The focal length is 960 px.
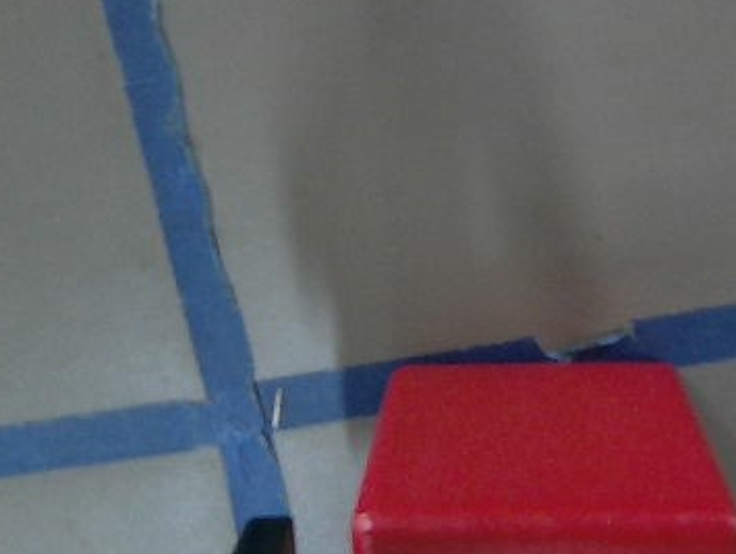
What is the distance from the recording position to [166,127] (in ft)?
0.54

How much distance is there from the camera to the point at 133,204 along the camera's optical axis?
6.62 inches

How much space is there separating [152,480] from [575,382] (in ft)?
0.26

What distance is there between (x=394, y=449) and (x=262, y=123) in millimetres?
58

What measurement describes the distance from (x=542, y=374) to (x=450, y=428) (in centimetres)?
2.5

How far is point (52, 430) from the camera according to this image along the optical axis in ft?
0.60

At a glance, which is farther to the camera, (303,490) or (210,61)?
(303,490)

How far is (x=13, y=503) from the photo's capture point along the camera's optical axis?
0.19 meters

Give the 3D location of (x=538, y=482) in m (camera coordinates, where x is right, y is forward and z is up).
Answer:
(0.022, 0.126, -0.027)

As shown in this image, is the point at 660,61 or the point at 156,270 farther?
the point at 156,270

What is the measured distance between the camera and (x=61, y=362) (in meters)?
0.18

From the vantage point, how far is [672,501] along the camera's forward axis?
12.0 cm

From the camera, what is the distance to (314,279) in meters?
0.17

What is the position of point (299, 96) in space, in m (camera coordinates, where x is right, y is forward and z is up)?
(-0.011, 0.158, 0.030)

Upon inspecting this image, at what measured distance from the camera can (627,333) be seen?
16.3 centimetres

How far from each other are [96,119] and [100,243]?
2.2 cm

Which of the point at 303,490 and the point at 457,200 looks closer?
the point at 457,200

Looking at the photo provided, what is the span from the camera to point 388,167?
6.29 inches

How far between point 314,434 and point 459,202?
0.165ft

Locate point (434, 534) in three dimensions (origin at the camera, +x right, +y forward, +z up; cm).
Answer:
(0.8, 12.1, -3.1)

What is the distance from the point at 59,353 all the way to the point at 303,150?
0.06m
